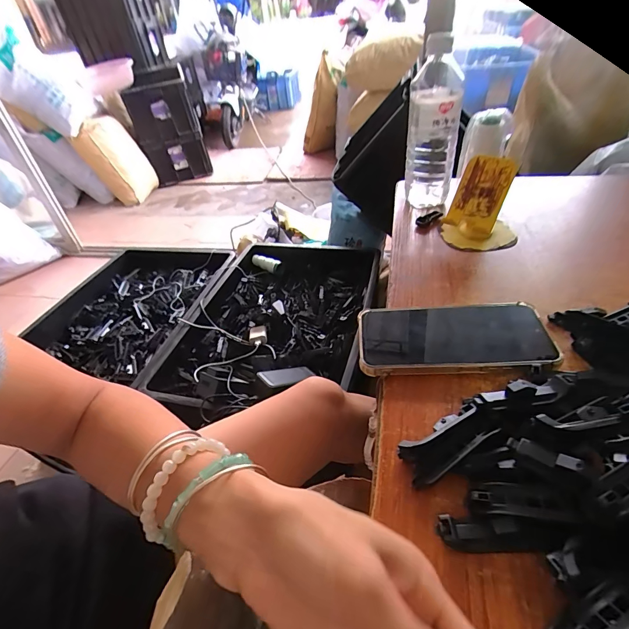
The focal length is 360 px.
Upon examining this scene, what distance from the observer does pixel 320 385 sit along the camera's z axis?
42.4 cm

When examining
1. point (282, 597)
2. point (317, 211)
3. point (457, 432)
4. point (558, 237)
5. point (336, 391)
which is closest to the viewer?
point (282, 597)

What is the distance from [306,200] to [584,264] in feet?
6.015

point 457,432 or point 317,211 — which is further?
point 317,211

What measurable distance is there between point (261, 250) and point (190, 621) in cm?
96.0

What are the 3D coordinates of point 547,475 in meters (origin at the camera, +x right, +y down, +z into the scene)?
(0.140, 0.096, 0.218)

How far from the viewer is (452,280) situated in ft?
1.369

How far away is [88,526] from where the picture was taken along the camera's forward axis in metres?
0.317

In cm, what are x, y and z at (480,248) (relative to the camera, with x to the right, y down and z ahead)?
(21.4, -8.4, 46.7)

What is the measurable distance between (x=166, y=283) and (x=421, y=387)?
961mm

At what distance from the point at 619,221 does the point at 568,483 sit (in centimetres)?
45.1

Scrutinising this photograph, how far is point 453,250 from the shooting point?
1.521 feet

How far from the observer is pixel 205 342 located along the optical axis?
2.854 feet

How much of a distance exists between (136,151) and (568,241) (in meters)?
2.635

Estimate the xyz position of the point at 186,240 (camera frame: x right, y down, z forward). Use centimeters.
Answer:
(-69.3, -39.8, 196.0)

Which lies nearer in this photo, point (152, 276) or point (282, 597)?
point (282, 597)

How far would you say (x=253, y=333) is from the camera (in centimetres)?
87.5

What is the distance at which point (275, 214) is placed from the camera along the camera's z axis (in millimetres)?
1394

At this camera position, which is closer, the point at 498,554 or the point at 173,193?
the point at 498,554

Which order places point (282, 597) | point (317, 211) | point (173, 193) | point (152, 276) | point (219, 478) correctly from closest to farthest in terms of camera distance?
point (282, 597), point (219, 478), point (152, 276), point (317, 211), point (173, 193)

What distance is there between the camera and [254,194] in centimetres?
231.0

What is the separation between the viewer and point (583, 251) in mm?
435

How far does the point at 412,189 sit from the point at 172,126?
237.1cm
